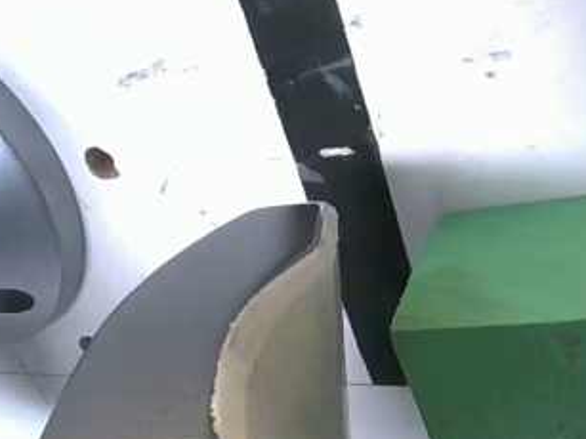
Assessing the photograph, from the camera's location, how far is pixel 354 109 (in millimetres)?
157

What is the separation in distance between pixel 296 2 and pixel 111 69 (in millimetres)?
49

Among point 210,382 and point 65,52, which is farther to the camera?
point 65,52

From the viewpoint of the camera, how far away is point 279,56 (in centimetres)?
15.7

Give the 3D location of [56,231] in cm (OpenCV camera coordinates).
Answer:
(-6.1, 0.3, 19.7)

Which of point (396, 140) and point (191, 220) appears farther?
point (191, 220)

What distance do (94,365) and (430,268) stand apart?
7.7 centimetres

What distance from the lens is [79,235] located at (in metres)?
0.20

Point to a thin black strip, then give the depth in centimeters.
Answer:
(289, 52), 15.6 centimeters

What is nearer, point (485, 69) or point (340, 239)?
point (485, 69)

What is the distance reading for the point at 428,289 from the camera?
0.460 feet

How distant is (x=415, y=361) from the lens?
5.30 inches

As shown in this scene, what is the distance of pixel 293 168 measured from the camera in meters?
0.17

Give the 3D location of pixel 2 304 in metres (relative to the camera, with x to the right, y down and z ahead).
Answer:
(-0.080, 0.024, 0.209)

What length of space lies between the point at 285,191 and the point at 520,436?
76 millimetres

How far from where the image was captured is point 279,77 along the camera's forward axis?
16.0cm

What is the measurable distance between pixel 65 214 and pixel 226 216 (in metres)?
0.04

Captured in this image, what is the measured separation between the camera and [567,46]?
13.5 cm
